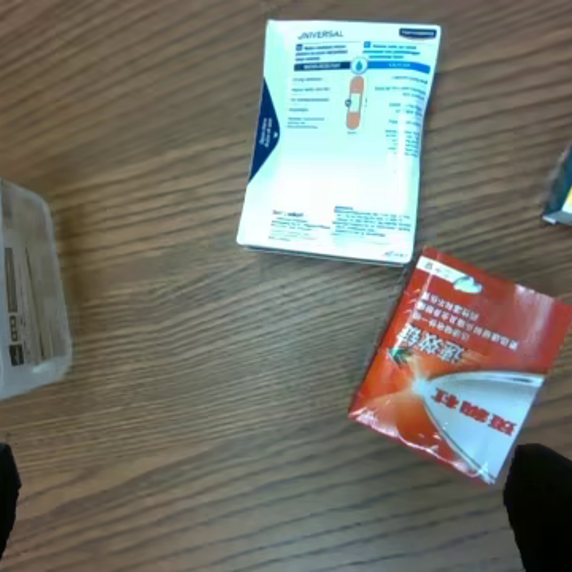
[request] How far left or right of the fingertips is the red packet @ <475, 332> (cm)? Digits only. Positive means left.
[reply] -10
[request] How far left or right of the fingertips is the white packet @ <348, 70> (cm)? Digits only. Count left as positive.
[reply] -4
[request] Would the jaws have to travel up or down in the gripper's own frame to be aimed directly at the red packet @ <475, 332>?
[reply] down
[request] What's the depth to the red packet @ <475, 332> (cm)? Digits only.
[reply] 23
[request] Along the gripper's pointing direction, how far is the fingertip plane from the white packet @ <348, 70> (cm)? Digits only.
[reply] 18
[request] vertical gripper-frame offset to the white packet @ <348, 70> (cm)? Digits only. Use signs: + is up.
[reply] +6
